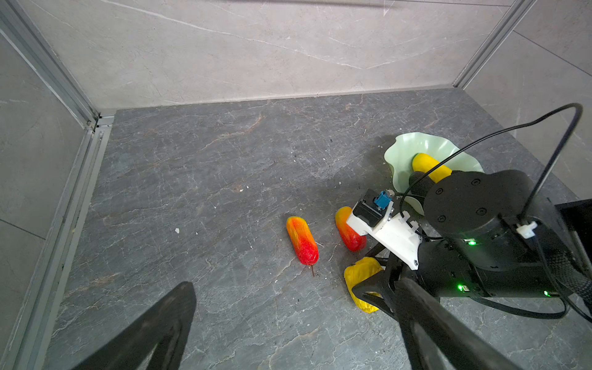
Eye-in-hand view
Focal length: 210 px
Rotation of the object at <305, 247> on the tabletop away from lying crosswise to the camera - 65 deg
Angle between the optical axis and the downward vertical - 34 deg
